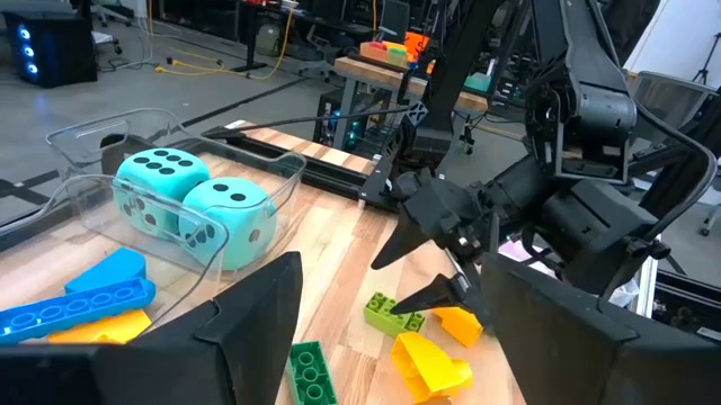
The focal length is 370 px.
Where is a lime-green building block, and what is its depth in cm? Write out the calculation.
Position in the image: (394, 324)
Edge pixels: (366, 304), (416, 331)
Apparent size = √((416 - 366)² + (331 - 304)²) = 57 px
Real size ≈ 6.1 cm
Distance from the camera = focal length × real size / apparent size = 370 × 6.1 / 57 = 39.6 cm
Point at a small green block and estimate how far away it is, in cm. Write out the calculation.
Position in the image: (311, 386)
Edge pixels: (290, 380), (328, 371)
Apparent size = √((328 - 290)² + (380 - 371)²) = 39 px
Real size ≈ 3.4 cm
Distance from the camera = focal length × real size / apparent size = 370 × 3.4 / 39 = 32.3 cm
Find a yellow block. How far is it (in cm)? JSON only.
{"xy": [118, 327], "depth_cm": 29.6}
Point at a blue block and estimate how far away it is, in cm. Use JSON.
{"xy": [51, 315], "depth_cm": 28.5}
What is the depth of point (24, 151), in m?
2.07
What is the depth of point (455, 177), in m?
2.90
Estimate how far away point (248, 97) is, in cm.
364.0
